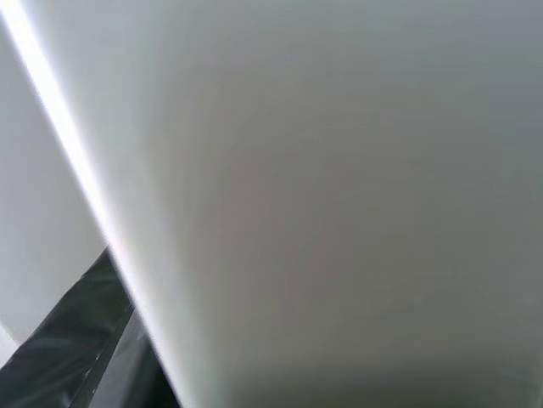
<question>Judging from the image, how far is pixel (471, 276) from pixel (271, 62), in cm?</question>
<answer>3.8 cm.</answer>
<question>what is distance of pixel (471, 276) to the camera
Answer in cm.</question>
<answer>4.6 cm.</answer>
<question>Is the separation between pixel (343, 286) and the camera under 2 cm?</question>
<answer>No.</answer>
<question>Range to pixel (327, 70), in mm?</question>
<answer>39 mm.</answer>
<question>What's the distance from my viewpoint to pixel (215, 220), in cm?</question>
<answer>4.6 cm.</answer>
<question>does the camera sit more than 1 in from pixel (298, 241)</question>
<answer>Yes.</answer>
